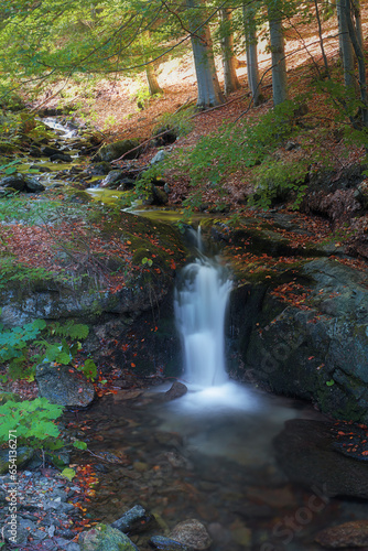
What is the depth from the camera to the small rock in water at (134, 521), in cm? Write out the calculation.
Opposite edges: (120, 531), (145, 509)
Real size across the line of sight ≈ 30.5 cm
Apparent size = √((145 - 120)² + (531 - 509)²) = 33 px
Focal length ≈ 400 px
Depth = focal length · real size / apparent size = 400 · 30.5 / 33 = 369.7 cm
